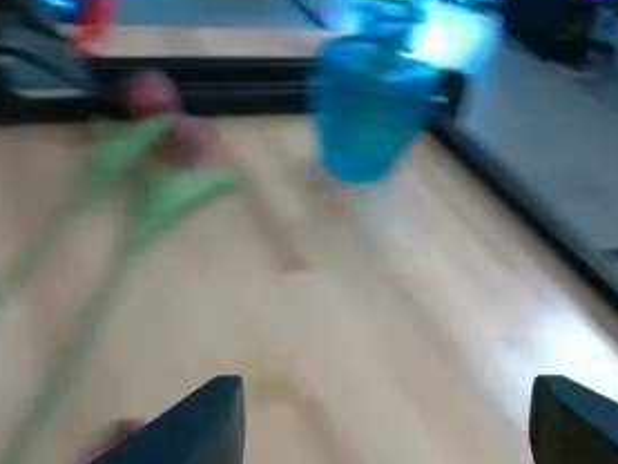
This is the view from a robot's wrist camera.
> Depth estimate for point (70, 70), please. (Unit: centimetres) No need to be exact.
56 centimetres
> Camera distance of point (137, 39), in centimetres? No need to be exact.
71 centimetres
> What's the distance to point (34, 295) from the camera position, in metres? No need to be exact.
0.40 metres
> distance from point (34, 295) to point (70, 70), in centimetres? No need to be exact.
23 centimetres
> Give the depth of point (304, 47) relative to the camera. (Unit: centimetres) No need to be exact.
76 centimetres
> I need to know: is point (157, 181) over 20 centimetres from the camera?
yes
